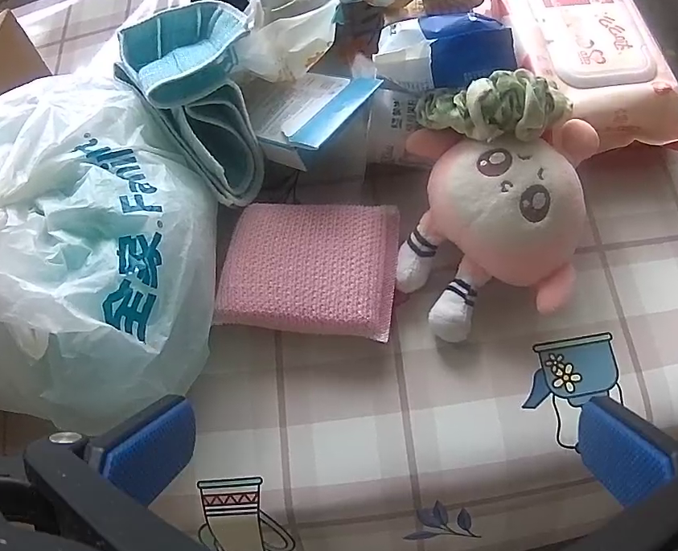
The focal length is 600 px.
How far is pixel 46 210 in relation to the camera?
300 millimetres

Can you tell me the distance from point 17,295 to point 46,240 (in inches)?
1.68

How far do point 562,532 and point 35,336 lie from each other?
0.324 metres

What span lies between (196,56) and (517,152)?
0.681 feet

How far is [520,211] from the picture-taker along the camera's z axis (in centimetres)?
32.3

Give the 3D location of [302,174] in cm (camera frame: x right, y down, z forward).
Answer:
(-2.6, -7.1, 42.1)

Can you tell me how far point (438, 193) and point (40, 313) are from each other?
0.759 ft

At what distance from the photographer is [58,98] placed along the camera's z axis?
0.344m

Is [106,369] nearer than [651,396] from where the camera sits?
Yes

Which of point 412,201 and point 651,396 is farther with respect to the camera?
point 412,201

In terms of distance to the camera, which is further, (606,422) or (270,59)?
(270,59)

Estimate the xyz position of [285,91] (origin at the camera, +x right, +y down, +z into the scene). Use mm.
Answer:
(-38, -128, 403)

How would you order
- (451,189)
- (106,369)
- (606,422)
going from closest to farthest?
(606,422), (106,369), (451,189)

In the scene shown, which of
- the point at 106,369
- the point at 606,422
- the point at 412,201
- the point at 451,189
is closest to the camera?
the point at 606,422

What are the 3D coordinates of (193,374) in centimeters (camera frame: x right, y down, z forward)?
(-8.3, 5.6, 33.0)

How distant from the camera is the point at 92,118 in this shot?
0.340m

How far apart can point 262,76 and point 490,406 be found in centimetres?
26.6

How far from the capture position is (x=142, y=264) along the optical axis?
30.1 cm

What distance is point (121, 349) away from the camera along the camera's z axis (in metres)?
0.281

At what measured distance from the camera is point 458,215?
34.0 centimetres

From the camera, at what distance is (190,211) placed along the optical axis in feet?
1.115

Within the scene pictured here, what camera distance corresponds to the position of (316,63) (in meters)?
0.410

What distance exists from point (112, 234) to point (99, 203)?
0.019 metres
